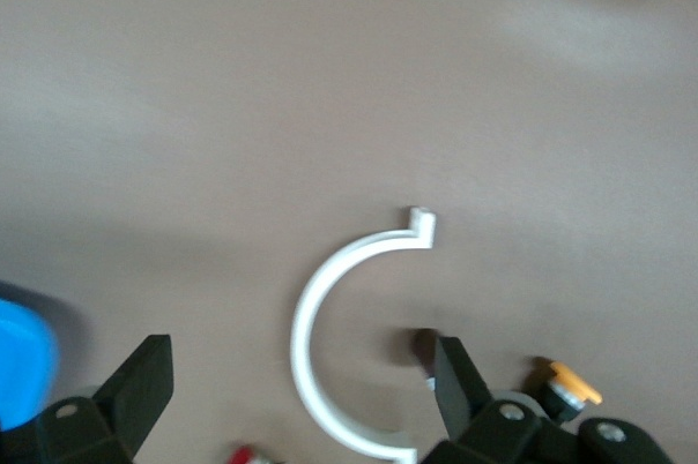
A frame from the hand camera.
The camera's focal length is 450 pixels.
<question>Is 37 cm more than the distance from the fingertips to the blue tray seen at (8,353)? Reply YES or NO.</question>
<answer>YES</answer>
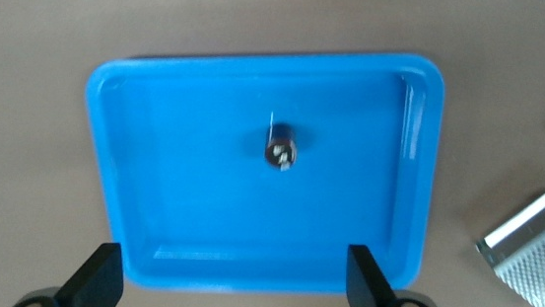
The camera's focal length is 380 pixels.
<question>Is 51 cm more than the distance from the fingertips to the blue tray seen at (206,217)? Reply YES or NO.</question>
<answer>YES</answer>
